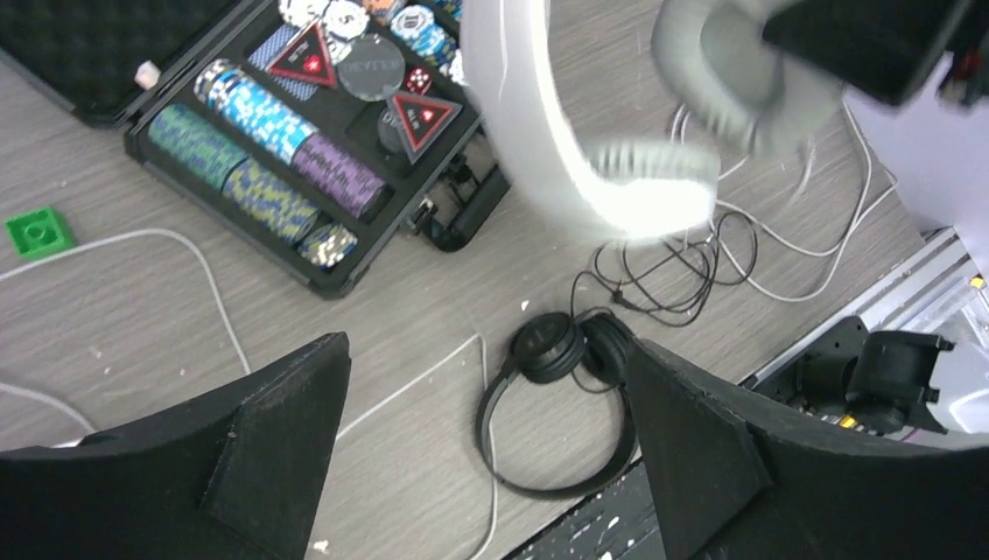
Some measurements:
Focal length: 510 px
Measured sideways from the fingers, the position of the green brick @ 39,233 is 14.2 inches to the left.
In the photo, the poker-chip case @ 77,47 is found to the left of the gripper.
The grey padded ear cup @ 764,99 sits 9.2 inches from the gripper's fingertips.
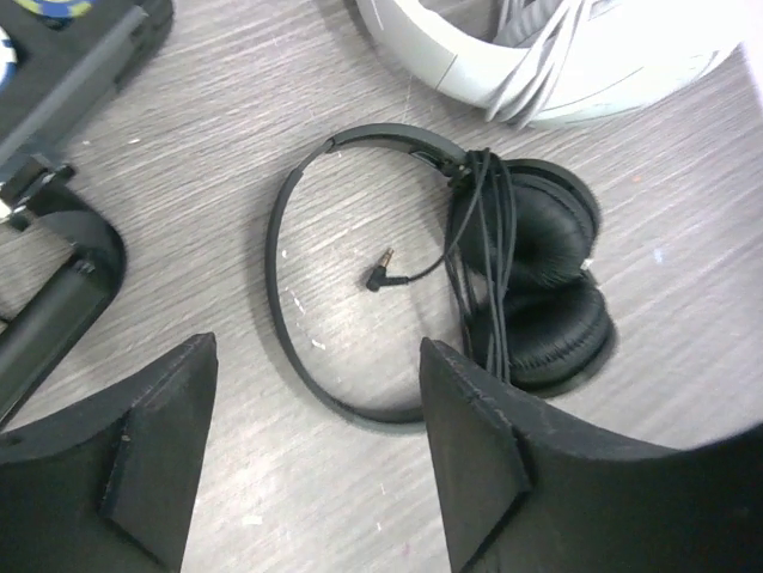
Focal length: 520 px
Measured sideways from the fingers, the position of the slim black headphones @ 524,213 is 3.8 inches to the right.
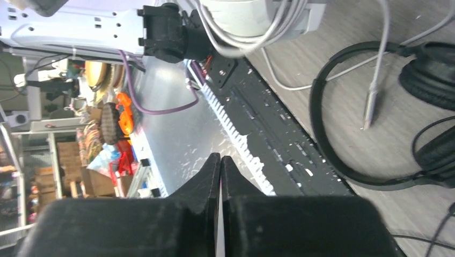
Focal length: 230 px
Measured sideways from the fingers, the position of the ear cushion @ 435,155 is 6.7 inches to the right.
